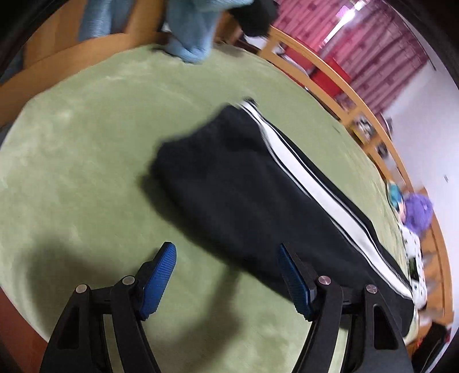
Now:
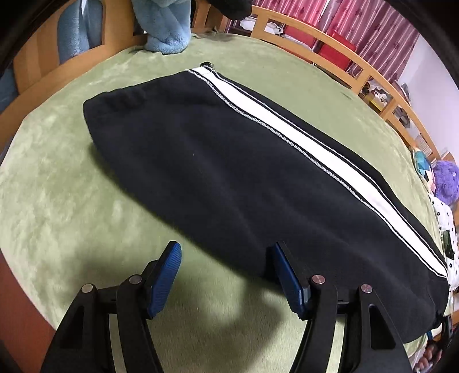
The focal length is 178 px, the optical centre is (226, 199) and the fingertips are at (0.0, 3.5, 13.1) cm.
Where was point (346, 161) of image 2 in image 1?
[344, 207]
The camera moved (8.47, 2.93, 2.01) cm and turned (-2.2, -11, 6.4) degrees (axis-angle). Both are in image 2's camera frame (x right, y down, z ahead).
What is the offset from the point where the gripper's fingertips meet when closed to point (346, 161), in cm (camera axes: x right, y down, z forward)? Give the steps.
In image 1: (344, 207)
Lens distortion: too large to triangulate
Depth ≈ 19.9 cm
Right of the camera ≈ 16.6 cm
Down from the camera ≈ -5.2 cm
From the fingertips = (right, down, depth) − fingertips = (16.6, -5.2, 19.9) − (0.0, 3.5, 13.1) = (16.6, -8.7, 6.8) cm
Between the fingers? no
